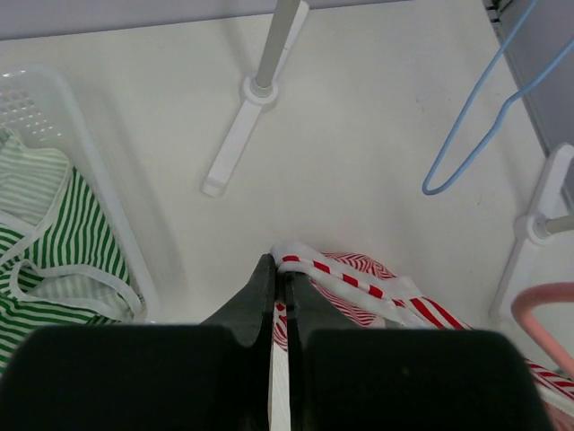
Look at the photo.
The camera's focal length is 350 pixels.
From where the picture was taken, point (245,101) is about 53 cm away.
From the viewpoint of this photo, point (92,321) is 40 cm away.
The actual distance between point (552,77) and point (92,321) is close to 89 cm.
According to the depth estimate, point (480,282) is 57 cm from the camera.
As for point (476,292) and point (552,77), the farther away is point (552,77).
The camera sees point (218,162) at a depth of 51 cm.
